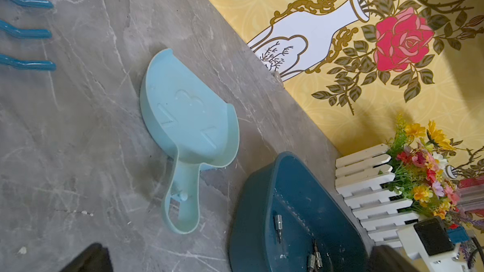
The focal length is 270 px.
If I crop the image to keep only what lies right of the gripper, will the light blue dustpan still be in the crop?
[a] no
[b] yes
Answer: a
To place a caption next to the light blue dustpan outside the gap between the light blue dustpan and the gripper, should it sit to the left or right of the light blue dustpan?
[a] left
[b] right
Answer: a
